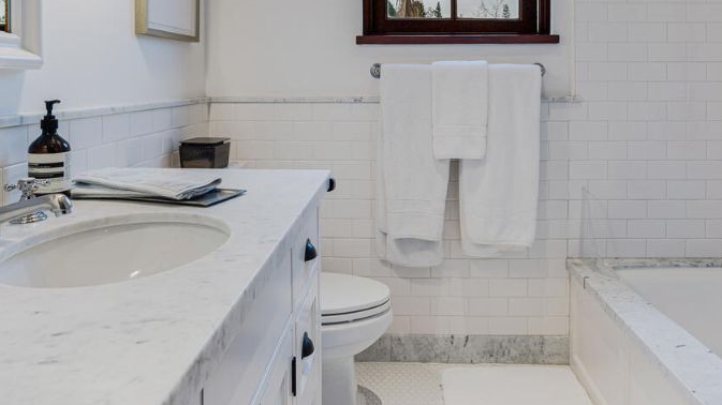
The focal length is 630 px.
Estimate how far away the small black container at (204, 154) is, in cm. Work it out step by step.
Edges: (177, 152), (230, 152)
Real span ≈ 17.6 cm
Span in pixels = 230 - 177 = 53 px
Distance from the camera = focal length * real span / span in pixels = 630 * 17.6 / 53 = 209.2 cm
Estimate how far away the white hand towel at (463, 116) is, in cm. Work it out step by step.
Edges: (459, 61), (459, 159)
Real span ≈ 36.4 cm
Span in pixels = 159 - 61 = 98 px
Distance from the camera = focal length * real span / span in pixels = 630 * 36.4 / 98 = 234.0 cm
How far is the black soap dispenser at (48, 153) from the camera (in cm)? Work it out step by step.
Edges: (49, 100), (48, 194)
Real span ≈ 17.9 cm
Span in pixels = sqrt((49 - 48)^2 + (194 - 100)^2) = 94 px
Distance from the camera = focal length * real span / span in pixels = 630 * 17.9 / 94 = 120.0 cm
